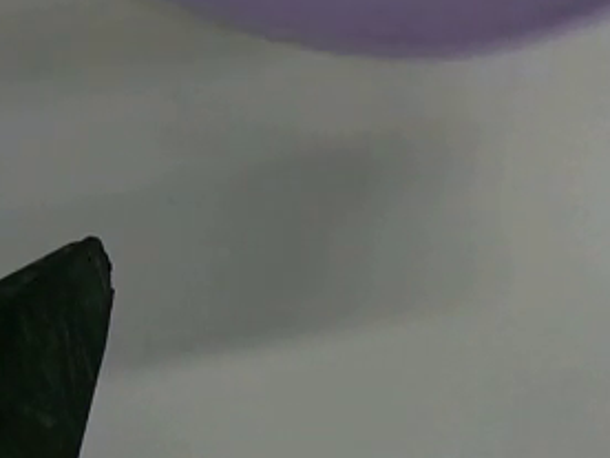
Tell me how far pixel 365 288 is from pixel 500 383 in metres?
0.047

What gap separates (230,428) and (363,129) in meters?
0.090

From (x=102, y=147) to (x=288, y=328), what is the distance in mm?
65

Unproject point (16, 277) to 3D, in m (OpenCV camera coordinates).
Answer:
(-0.040, 0.007, 0.130)

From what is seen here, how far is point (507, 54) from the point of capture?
0.646ft

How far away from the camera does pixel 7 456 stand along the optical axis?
0.380 ft

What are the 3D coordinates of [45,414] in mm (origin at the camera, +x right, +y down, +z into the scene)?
(-35, 25, 127)

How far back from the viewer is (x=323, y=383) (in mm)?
235

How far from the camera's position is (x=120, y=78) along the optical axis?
203mm

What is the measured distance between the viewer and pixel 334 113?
0.673 feet

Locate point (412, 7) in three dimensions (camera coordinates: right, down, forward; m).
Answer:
(0.023, -0.047, 0.181)

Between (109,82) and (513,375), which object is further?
(513,375)

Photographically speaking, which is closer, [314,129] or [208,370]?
[314,129]

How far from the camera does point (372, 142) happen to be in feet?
0.682

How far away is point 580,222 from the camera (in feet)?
0.701

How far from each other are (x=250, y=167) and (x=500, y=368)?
86 millimetres

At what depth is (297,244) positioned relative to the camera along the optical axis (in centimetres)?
22.0

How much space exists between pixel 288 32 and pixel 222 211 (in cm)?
5.6

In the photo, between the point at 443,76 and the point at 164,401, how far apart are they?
112mm

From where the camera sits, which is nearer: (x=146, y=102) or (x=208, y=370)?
(x=146, y=102)

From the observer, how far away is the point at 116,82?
0.667 feet
